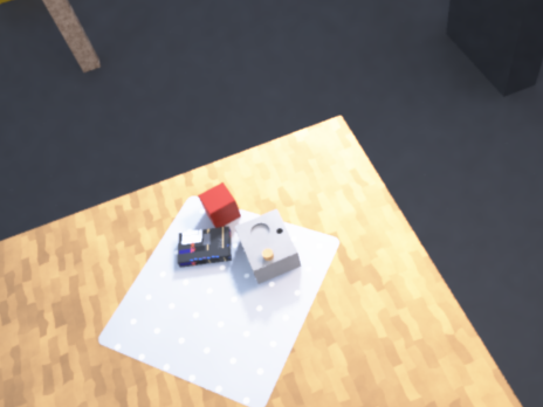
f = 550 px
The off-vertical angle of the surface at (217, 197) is 90°.
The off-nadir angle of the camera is 38°.
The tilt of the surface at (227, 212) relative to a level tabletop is 89°.
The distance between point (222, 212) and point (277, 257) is 133 millimetres.
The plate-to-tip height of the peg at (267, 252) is 10 millimetres.
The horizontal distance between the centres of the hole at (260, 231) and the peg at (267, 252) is 49 millimetres.
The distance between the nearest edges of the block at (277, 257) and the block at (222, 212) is 39 millimetres.
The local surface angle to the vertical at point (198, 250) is 90°.
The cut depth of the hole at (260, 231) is 5 millimetres.
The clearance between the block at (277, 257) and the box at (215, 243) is 14 millimetres.
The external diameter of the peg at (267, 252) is 16 millimetres.
